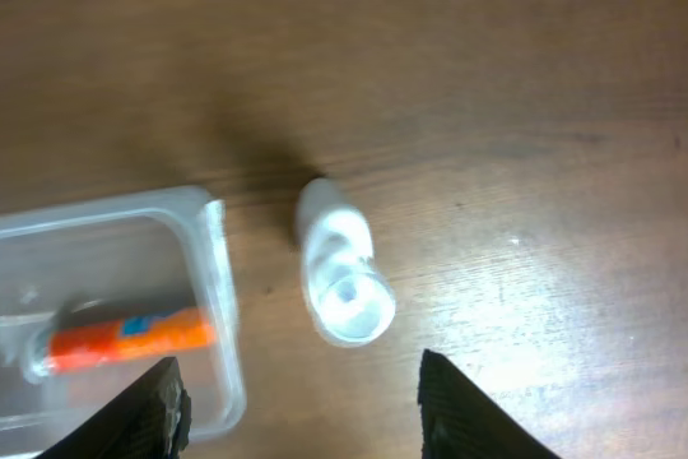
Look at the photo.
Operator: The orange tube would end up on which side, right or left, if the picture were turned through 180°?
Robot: right
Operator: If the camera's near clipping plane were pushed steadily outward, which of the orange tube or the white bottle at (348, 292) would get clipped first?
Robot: the white bottle
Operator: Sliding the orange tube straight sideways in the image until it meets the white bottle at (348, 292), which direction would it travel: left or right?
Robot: right
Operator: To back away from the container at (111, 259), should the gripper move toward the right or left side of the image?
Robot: right
